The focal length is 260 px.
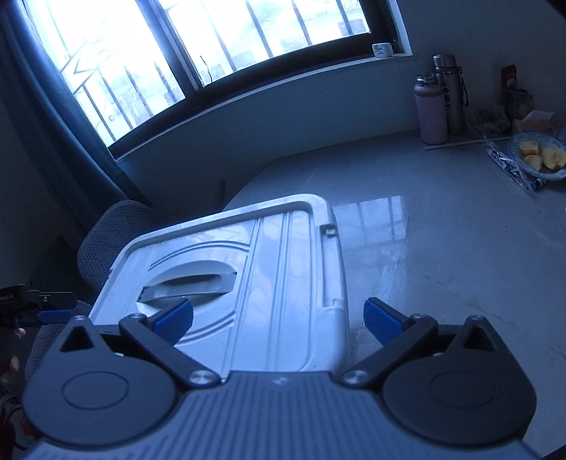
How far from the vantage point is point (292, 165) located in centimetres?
78.3

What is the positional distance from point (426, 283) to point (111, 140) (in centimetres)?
135.8

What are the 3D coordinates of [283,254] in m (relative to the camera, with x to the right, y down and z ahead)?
(0.001, 0.015, 0.235)

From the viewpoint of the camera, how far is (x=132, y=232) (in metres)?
0.83

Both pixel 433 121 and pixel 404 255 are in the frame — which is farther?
pixel 433 121

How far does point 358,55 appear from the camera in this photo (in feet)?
2.20

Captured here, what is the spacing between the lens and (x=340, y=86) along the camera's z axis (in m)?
0.65

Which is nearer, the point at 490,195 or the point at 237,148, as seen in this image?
the point at 490,195

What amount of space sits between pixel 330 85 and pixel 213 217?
22.75 inches

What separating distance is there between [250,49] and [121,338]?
0.97m

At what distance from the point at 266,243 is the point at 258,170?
2.246 ft

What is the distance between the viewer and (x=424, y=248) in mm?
379

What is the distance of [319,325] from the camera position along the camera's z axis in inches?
6.60

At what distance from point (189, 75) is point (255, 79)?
0.784 ft

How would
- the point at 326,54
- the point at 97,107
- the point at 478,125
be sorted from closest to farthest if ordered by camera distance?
the point at 478,125 → the point at 326,54 → the point at 97,107

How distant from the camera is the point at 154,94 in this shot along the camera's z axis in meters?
0.86

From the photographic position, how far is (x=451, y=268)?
0.33 metres

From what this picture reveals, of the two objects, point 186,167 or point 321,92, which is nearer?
point 321,92

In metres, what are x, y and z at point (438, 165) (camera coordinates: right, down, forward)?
(0.366, -0.170, 0.525)

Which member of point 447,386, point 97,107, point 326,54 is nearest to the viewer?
point 447,386

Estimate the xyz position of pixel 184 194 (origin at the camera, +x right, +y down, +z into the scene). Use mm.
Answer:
(-393, -175, 1007)

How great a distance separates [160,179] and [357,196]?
2.587ft

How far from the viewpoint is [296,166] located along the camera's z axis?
0.76m
